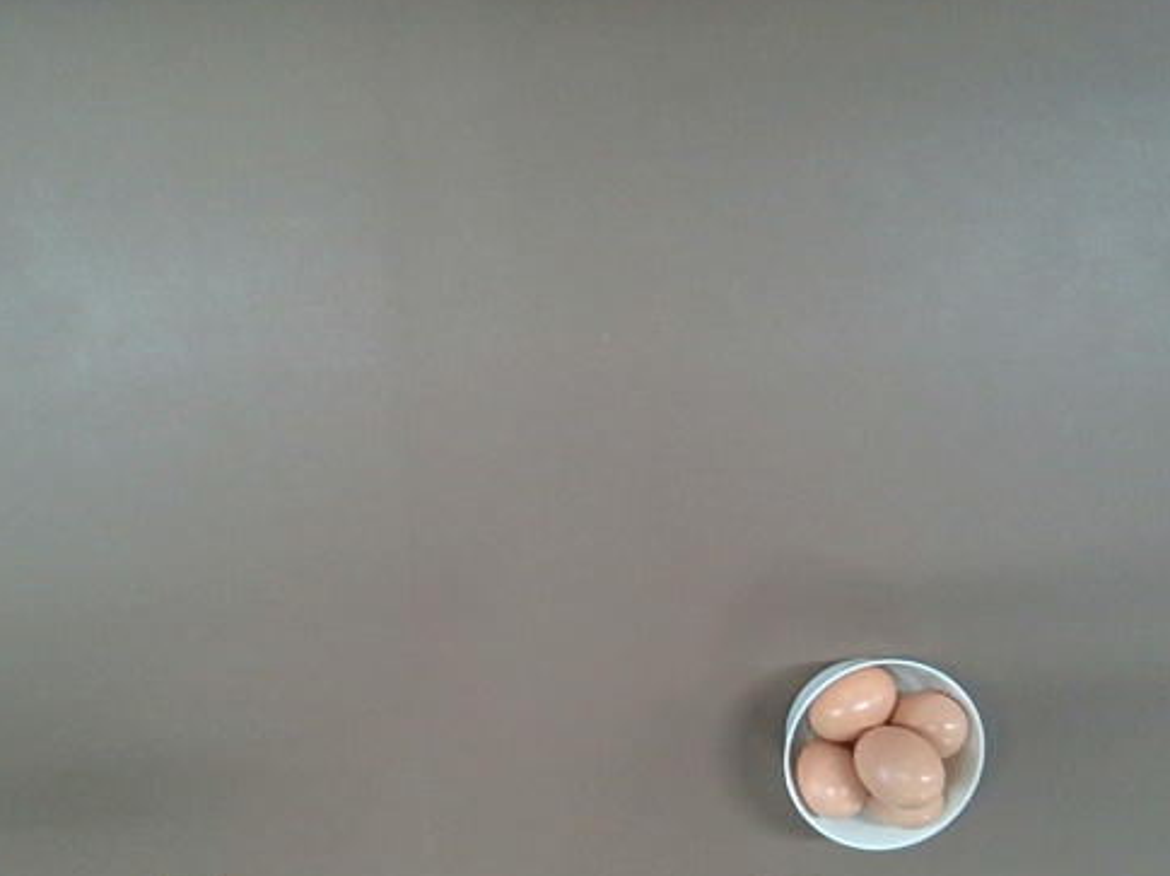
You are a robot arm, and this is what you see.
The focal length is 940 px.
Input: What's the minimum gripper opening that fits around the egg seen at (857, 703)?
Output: From the image, the width of the egg seen at (857, 703) is estimated at 1.3 in.
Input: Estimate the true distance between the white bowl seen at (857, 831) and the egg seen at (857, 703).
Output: The direct distance between the white bowl seen at (857, 831) and the egg seen at (857, 703) works out to 3.1 in.
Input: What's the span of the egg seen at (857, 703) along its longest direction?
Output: The length of the egg seen at (857, 703) is about 2.1 in.
